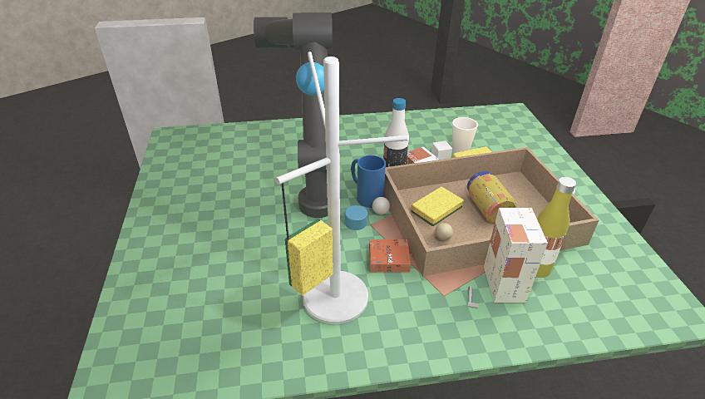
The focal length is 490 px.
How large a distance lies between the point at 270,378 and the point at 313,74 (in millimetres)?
527

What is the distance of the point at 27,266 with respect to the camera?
2.25 m

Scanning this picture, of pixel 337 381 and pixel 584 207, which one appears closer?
pixel 337 381

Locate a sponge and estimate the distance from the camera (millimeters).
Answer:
[436, 206], 1164 millimeters

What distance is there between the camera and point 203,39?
2.12 m

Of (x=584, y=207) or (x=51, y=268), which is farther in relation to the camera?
(x=51, y=268)

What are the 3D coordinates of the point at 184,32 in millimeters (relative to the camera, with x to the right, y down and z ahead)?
(-719, -719, 2090)

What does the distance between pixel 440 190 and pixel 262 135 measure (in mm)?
571

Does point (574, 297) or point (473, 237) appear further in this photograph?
point (473, 237)

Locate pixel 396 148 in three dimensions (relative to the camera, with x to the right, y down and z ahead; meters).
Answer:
(0.107, -0.125, 1.194)

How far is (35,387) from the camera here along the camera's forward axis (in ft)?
5.85

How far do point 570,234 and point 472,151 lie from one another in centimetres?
36.8

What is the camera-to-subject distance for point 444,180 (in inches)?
50.10

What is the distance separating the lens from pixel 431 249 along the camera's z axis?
3.227 ft

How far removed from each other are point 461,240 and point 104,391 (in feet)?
2.50

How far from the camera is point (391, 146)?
3.921ft

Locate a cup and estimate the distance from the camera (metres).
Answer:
(463, 135), 1.332 metres

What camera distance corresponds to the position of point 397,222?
1146mm

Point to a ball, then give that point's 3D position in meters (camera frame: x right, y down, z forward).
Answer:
(308, 78), at (-0.077, -0.208, 0.838)

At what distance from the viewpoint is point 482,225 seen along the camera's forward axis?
114.9 cm
